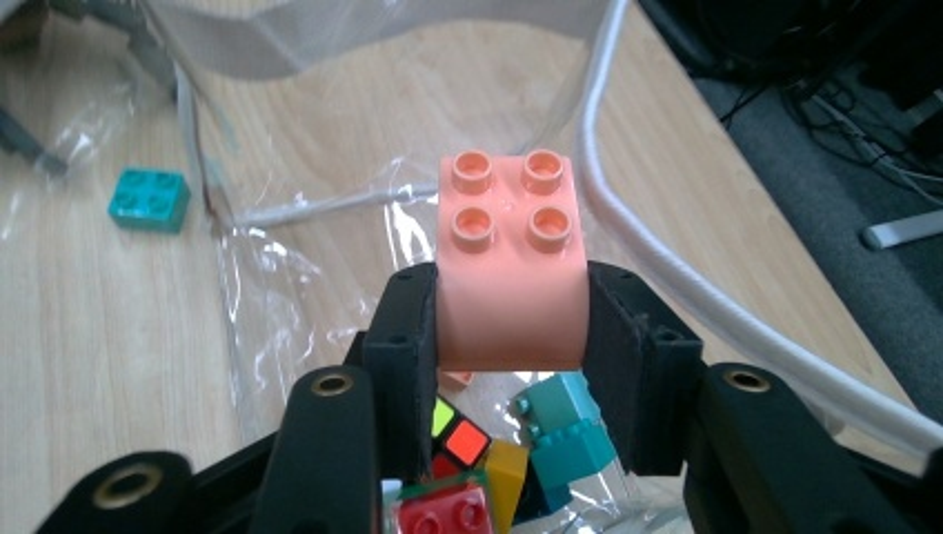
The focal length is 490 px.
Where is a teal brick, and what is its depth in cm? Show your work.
Position in the image: (152, 192)
Edge pixels: (146, 227), (153, 170)
Apparent size = √((153 - 146)² + (227 - 170)²) = 57 px
Physical size ≈ 3.4 cm
Depth = focal length × physical size / apparent size = 490 × 3.4 / 57 = 29.2 cm
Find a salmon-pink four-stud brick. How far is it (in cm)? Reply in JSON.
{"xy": [512, 292], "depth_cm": 8.5}
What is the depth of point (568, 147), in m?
0.38
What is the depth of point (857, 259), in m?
1.30
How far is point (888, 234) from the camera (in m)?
1.33
